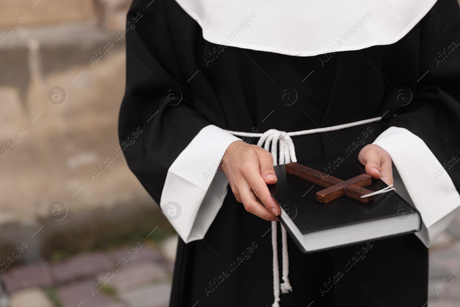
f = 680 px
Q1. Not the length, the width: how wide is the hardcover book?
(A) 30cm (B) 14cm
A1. (B) 14cm

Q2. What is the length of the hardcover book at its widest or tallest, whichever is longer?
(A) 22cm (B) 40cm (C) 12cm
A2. (A) 22cm

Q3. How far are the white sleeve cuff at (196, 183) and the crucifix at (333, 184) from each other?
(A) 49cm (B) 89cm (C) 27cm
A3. (C) 27cm

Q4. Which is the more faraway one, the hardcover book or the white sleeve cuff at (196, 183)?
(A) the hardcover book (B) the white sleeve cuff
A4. (B) the white sleeve cuff

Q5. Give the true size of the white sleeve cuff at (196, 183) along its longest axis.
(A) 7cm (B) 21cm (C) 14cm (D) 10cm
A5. (B) 21cm

